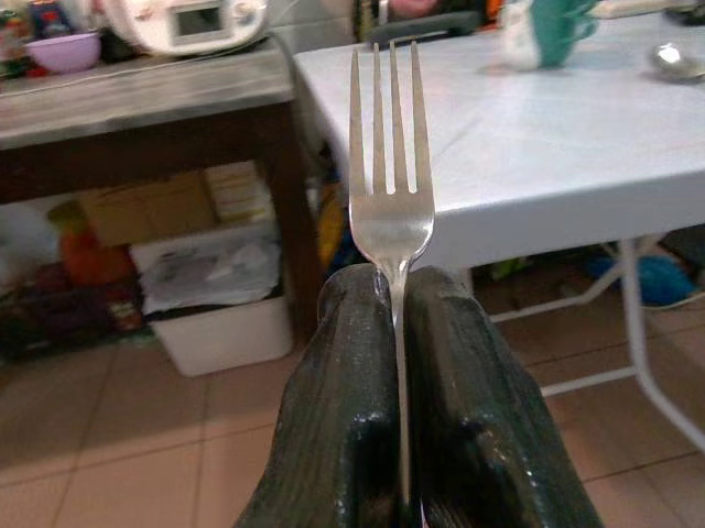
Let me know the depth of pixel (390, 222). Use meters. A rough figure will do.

It's 0.11 m away.

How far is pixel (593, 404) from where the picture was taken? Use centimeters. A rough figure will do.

Depth: 95 cm.

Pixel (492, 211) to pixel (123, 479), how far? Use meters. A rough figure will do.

About 1.00 m, straight-line.

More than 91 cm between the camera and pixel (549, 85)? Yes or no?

No

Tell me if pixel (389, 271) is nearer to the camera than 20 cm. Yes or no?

Yes

